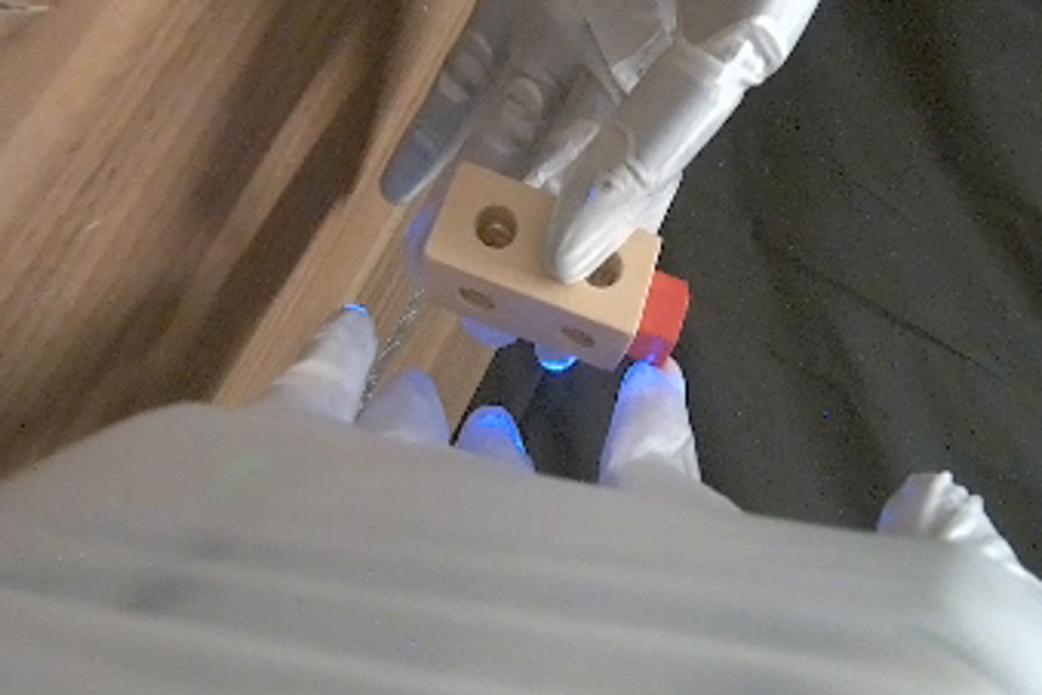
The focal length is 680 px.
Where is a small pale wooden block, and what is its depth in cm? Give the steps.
Pixel: (487, 278)
Edge pixels: (435, 227), (641, 307)
Size in the image = √((641 - 435)² + (307 - 227)²) = 221 px
Real size ≈ 5.1 cm
Depth = focal length × real size / size in the image = 680 × 5.1 / 221 = 15.7 cm
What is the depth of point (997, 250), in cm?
71.9
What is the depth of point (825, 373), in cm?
68.8
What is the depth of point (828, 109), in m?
0.750
